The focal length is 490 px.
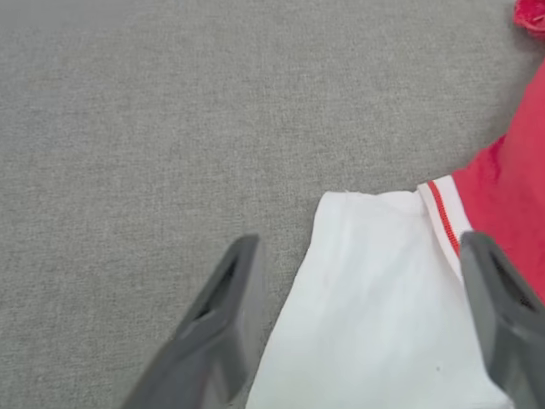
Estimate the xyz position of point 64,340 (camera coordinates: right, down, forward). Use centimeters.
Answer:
(-8.7, 5.8, 23.2)

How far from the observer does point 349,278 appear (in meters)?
0.214

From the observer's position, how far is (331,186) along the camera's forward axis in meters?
0.253

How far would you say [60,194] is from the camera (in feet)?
0.899

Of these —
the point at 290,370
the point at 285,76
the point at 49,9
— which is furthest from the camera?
the point at 49,9

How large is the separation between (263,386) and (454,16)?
0.274 metres

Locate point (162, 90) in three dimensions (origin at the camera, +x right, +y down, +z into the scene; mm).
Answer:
(-64, -68, 307)

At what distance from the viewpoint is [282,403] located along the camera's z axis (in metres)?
0.200

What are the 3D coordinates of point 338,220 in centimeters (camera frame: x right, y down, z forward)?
(3.0, 0.7, 22.2)

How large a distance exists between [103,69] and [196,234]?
141mm

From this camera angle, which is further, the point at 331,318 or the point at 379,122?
the point at 379,122

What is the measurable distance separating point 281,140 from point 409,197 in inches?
3.29

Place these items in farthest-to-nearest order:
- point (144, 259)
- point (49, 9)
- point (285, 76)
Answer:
point (49, 9) → point (285, 76) → point (144, 259)

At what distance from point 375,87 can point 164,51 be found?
0.452 ft

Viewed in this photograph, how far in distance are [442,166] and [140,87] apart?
0.185 m

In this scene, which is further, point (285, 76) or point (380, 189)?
point (285, 76)

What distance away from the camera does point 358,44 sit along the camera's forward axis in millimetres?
313

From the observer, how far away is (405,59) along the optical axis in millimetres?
300

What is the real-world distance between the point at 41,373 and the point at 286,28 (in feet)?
0.782

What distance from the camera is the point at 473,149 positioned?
255mm

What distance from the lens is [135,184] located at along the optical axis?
0.885 feet

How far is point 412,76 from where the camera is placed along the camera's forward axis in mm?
291

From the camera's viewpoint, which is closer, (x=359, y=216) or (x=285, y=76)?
(x=359, y=216)
